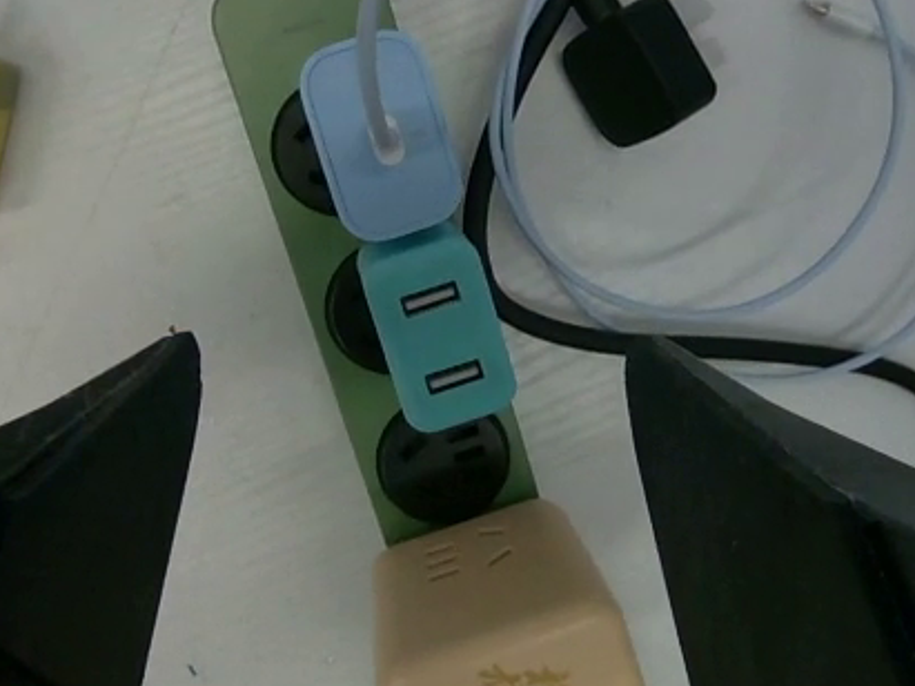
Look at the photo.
Tell me the width of the teal USB plug in the real world. (Unit: millimeters) No need to be exact.
Answer: 25
What does the teal USB plug measure lengthwise (millimeters)? No need to be exact.
Answer: 43
What's the as-the-crow-flies distance from the teal USB plug near x=426, y=281 to the green power strip near x=281, y=14 (millimeters)? No need to be exact.
Answer: 84
Depth estimate for the green power strip, please. (Unit: millimeters) No need to be exact.
Answer: 223
Estimate how far from the lens the teal USB plug is. (Unit: millimeters) No need to be exact.
Answer: 188
